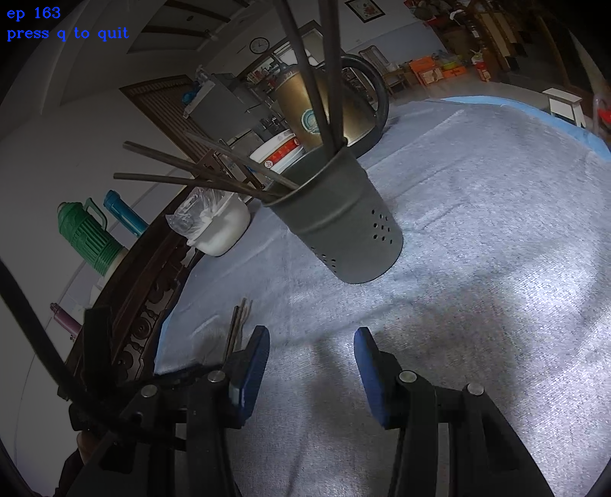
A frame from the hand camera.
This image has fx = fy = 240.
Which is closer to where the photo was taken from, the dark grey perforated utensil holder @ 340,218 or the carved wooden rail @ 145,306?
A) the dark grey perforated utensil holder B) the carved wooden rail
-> A) the dark grey perforated utensil holder
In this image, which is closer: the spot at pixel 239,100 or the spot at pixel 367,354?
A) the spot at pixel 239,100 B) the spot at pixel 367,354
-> B) the spot at pixel 367,354
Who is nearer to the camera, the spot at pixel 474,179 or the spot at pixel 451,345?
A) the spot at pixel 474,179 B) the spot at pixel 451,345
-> B) the spot at pixel 451,345
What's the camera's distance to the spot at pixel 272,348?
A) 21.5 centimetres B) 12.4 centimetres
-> A) 21.5 centimetres
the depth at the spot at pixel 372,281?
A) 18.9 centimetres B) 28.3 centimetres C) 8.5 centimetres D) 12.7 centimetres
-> A) 18.9 centimetres
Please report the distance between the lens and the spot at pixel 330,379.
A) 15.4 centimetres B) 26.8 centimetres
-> A) 15.4 centimetres
